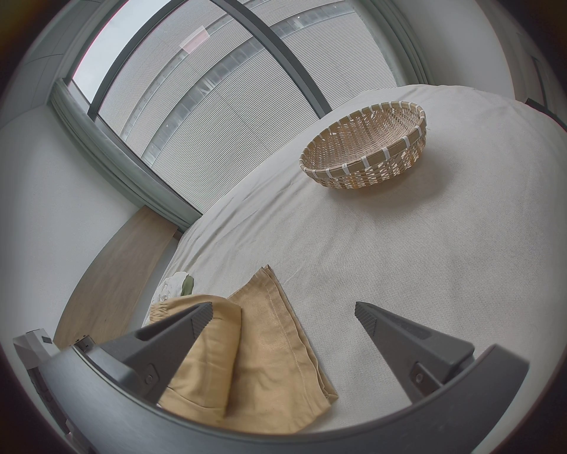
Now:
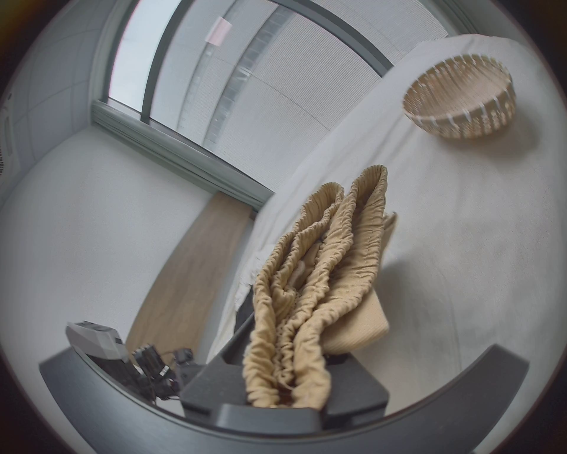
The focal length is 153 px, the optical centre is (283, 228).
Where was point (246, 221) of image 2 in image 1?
[169, 242]
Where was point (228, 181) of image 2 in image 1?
[155, 196]
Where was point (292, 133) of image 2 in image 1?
[226, 159]
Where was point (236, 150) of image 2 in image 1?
[170, 165]
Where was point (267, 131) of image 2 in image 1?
[203, 153]
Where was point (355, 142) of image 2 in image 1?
[269, 179]
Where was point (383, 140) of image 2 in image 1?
[288, 182]
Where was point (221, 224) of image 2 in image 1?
[142, 242]
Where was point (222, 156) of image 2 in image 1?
[155, 169]
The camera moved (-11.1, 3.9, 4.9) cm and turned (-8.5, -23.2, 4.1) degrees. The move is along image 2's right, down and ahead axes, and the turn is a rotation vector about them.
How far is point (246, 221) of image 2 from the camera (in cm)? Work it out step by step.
Match in image 1: (169, 242)
Lens distortion: too large to triangulate
Depth by eye: about 138.4 cm
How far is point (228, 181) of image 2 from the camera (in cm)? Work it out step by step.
Match in image 1: (155, 196)
Lens distortion: too large to triangulate
Depth by eye: about 129.3 cm
